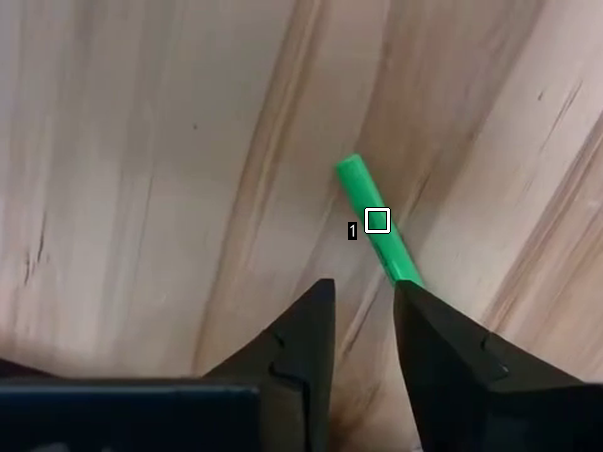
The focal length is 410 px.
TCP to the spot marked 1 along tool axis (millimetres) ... 32
